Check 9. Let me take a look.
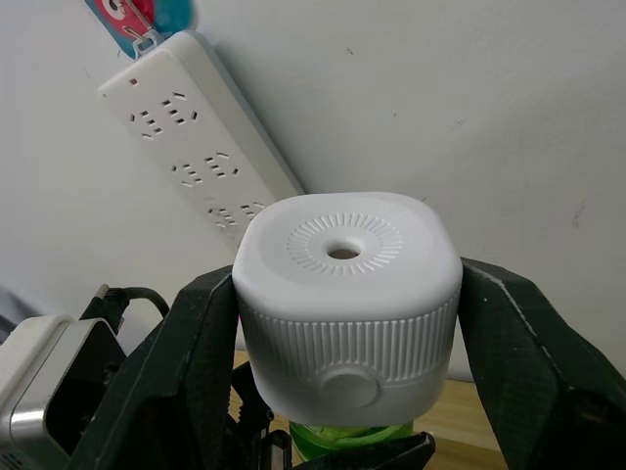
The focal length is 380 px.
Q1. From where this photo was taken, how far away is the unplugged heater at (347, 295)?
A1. 0.080 m, roughly.

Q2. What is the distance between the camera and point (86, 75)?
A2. It's 0.291 m away.

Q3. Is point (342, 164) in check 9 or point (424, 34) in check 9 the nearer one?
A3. Point (424, 34) in check 9.

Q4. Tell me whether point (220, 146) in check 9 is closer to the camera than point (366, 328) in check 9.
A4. no

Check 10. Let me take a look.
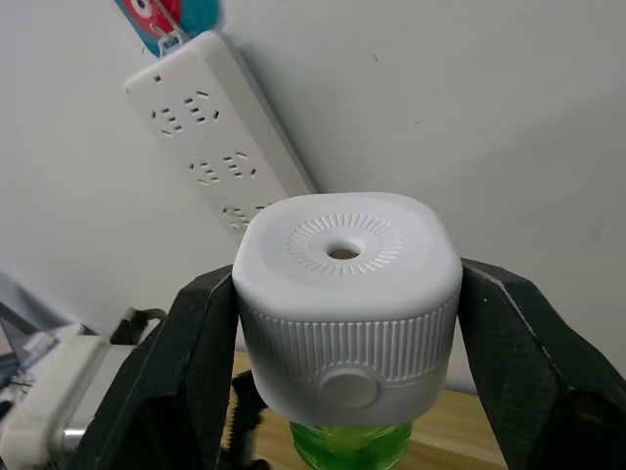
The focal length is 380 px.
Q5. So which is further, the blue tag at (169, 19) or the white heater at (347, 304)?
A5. the blue tag

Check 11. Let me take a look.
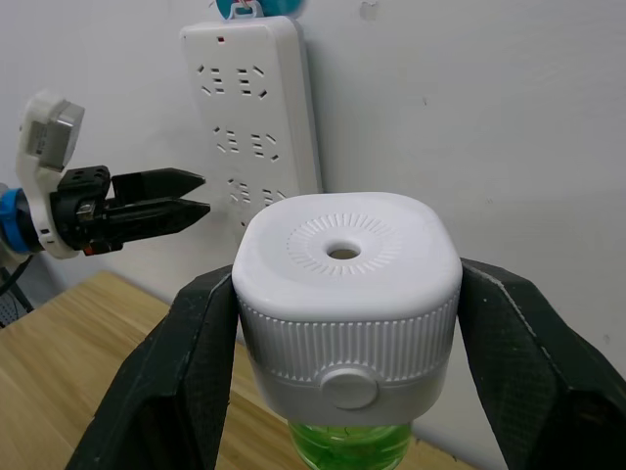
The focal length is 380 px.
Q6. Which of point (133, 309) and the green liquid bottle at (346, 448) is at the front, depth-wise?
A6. The green liquid bottle at (346, 448) is closer.

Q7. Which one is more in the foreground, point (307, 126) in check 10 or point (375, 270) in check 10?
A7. Should be point (375, 270) in check 10.

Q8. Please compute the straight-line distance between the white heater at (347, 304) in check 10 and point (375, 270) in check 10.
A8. My estimate is 0.013 m.

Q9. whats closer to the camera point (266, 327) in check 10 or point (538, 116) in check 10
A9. Point (266, 327) in check 10 is closer.

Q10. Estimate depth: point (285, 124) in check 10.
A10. About 0.252 m from the camera.

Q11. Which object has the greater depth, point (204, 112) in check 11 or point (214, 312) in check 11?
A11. That would be point (204, 112) in check 11.

